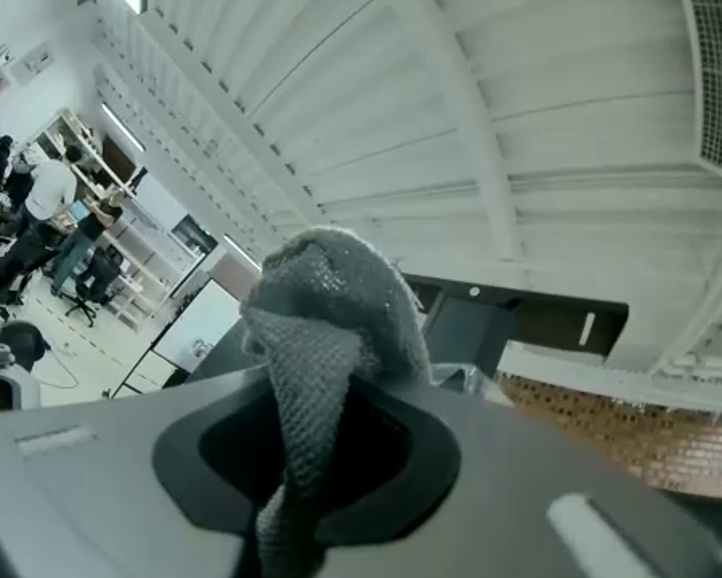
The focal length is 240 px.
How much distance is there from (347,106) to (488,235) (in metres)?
1.256

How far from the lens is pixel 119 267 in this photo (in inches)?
91.51

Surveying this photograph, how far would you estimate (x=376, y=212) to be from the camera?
79.03 inches

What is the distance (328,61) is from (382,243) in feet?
5.371

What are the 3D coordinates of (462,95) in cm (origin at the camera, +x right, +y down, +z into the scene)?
(46.4, -77.4, 79.6)

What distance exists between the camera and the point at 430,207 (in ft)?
5.427

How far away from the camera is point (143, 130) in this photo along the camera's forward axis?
2657mm

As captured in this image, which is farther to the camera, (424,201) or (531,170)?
(424,201)

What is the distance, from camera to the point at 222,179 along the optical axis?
9.217ft

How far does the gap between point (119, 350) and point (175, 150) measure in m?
3.379

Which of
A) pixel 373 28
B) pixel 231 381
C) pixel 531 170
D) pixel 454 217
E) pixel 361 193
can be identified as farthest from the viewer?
pixel 361 193

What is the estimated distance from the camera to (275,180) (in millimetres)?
1979

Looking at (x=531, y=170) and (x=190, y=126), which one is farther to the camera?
(x=190, y=126)

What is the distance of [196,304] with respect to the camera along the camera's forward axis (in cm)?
195.2

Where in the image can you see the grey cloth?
(323, 310)

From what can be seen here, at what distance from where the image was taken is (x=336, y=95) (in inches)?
45.90

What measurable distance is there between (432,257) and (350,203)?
873mm

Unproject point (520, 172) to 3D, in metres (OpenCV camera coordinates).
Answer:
(0.868, -0.567, 1.098)
